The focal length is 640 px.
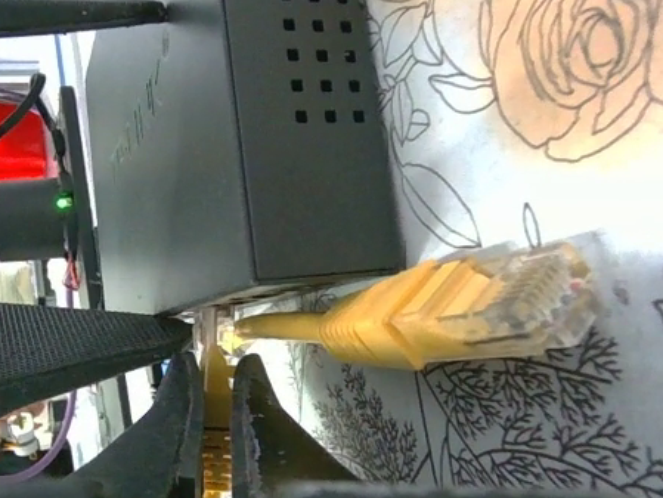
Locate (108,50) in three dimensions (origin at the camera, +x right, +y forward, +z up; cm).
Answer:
(-6.5, 18.1, 5.8)

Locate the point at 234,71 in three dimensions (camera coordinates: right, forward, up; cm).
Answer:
(-1.5, 9.9, 2.7)

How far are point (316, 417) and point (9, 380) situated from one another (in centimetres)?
6.7

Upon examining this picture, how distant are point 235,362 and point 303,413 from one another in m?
0.03

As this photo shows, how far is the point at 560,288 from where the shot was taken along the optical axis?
7.5 cm

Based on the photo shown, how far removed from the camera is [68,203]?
1.478ft

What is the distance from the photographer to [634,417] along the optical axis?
72mm

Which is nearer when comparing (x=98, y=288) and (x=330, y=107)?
(x=330, y=107)

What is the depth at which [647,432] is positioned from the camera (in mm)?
71

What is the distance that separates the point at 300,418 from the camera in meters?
0.15

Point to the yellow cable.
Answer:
[211,457]

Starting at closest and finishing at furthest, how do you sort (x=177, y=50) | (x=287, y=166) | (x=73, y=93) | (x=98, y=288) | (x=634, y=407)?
(x=634, y=407)
(x=287, y=166)
(x=177, y=50)
(x=98, y=288)
(x=73, y=93)

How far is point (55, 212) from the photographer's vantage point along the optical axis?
446mm

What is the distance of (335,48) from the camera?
107mm

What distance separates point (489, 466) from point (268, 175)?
0.172ft

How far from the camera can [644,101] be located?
6.9 centimetres

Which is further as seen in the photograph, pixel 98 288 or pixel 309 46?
pixel 98 288

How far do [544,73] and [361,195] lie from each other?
0.03 m
